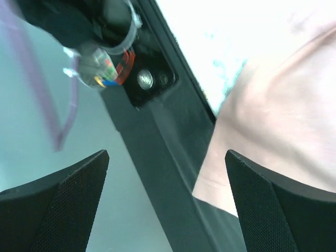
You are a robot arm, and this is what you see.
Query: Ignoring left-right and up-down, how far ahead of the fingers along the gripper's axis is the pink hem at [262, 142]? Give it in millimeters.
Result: roughly 38 mm
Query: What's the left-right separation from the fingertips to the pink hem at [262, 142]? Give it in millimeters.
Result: 94 mm to the right
